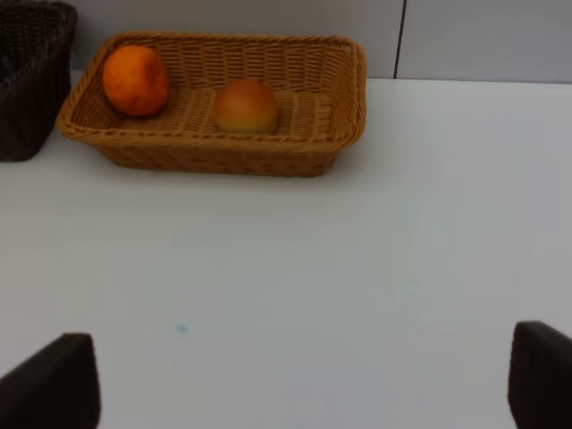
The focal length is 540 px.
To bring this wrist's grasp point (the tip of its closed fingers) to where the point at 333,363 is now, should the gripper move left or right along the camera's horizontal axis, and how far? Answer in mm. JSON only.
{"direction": "right", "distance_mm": 32}

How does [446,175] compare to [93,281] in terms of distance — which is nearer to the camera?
[93,281]

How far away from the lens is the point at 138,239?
1.628 feet

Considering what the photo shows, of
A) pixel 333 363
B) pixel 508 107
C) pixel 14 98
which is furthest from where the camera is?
pixel 508 107

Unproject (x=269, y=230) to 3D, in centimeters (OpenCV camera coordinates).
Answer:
(-1.4, 1.0, 49.8)

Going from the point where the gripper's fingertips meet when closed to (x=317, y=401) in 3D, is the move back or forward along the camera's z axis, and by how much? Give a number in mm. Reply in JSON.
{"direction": "forward", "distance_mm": 264}

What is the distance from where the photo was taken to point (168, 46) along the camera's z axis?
611mm

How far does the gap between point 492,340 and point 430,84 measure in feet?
1.141

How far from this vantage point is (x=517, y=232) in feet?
1.591

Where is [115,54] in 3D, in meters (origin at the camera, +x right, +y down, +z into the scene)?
(-0.176, -0.172, 0.568)

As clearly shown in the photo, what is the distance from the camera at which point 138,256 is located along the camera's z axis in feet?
1.581

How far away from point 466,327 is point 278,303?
149mm

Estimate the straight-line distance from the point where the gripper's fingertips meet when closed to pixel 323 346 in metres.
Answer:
0.302

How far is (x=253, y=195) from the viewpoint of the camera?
53.1 centimetres

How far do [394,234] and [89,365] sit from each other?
1.311 feet

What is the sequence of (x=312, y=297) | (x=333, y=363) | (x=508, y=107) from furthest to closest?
(x=508, y=107)
(x=312, y=297)
(x=333, y=363)

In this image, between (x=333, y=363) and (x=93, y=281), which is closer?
(x=333, y=363)

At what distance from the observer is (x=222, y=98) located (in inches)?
21.93

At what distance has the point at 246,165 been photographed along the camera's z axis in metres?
0.526

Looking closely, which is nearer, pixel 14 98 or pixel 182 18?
pixel 14 98

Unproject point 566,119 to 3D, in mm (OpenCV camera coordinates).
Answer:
(307, -108, 593)

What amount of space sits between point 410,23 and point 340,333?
1.212 ft

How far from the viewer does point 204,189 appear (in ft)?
1.772

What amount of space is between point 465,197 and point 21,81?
0.437m

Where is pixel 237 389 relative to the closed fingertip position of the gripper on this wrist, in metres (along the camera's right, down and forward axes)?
(-0.039, 0.093, 0.273)

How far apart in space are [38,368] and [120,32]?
1.916 ft

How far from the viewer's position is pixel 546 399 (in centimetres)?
10.4
